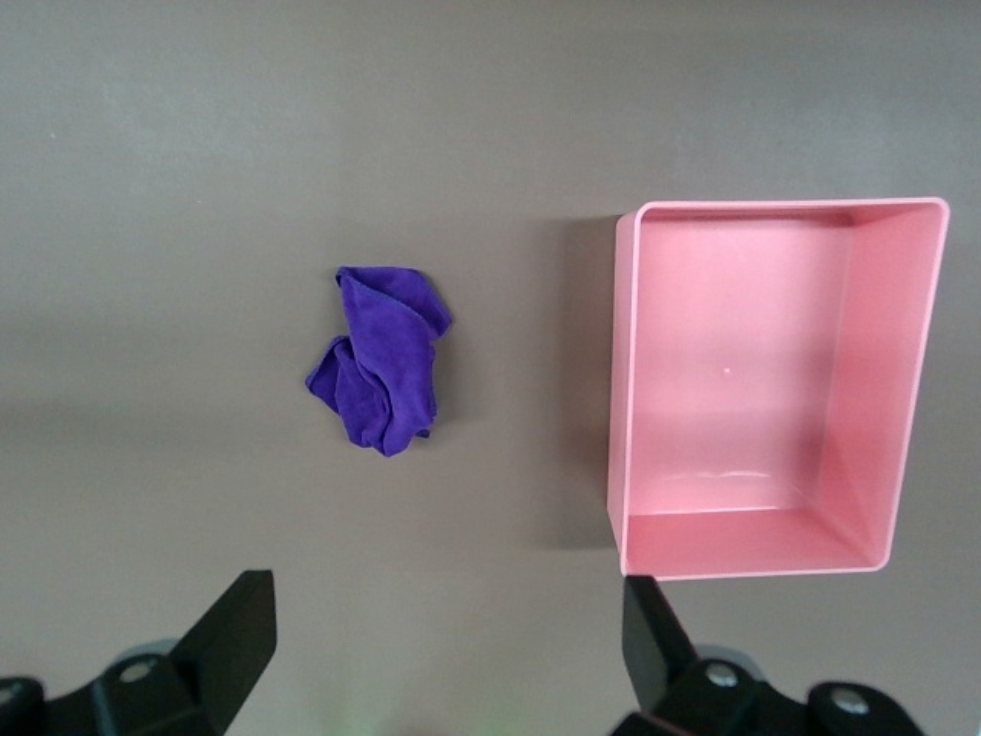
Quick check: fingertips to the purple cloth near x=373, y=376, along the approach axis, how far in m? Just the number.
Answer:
0.353
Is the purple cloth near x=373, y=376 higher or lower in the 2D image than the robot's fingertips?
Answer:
higher
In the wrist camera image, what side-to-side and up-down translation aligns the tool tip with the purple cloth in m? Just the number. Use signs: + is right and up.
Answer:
-0.090, 0.014
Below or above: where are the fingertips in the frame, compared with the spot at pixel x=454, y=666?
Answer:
above
